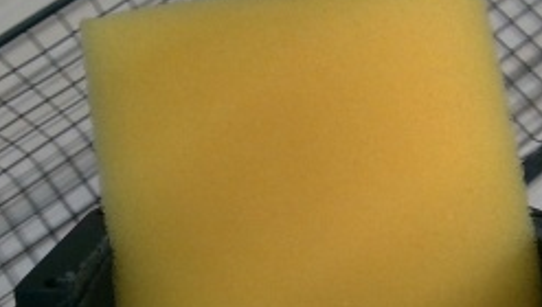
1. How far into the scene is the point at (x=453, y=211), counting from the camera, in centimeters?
~8 cm.
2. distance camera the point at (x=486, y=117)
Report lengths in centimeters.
~8 cm.
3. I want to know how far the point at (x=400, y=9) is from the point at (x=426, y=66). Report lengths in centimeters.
~1 cm.
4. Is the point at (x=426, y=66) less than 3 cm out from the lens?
No.
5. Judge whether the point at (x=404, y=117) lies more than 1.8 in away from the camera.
Yes.
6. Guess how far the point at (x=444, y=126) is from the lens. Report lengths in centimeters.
~8 cm.
